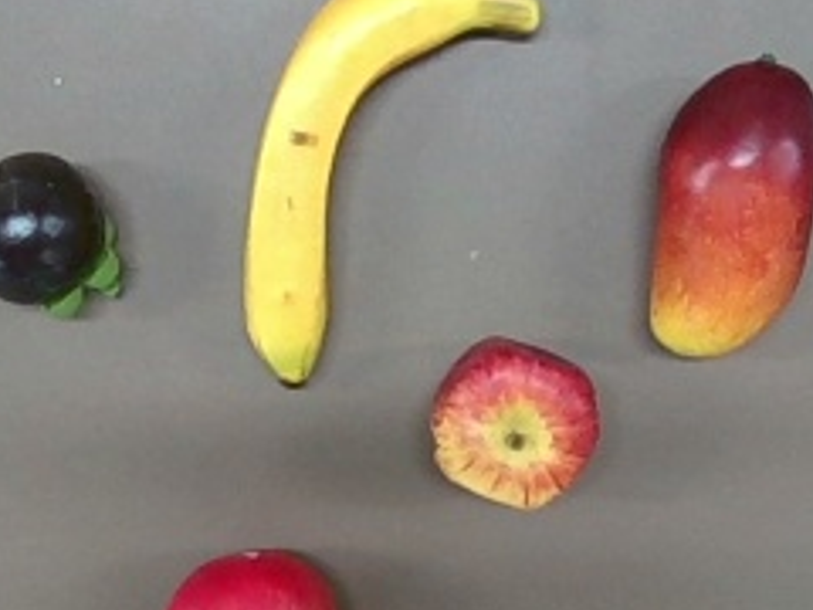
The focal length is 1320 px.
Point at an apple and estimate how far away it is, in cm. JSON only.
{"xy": [516, 425], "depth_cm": 51.8}
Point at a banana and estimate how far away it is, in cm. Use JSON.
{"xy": [320, 150], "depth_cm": 53.1}
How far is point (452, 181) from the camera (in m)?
0.565
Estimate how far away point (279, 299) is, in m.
0.540
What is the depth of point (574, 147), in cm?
56.1
